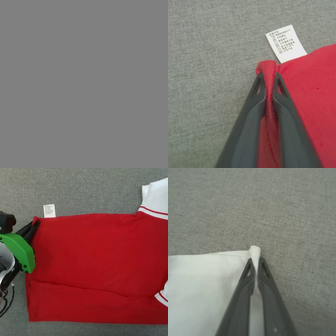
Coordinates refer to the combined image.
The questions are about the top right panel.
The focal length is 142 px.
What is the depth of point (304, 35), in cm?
13.1
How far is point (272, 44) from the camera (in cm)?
12.2
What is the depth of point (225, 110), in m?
0.102
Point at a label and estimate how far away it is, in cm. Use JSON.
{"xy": [286, 43], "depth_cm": 12.4}
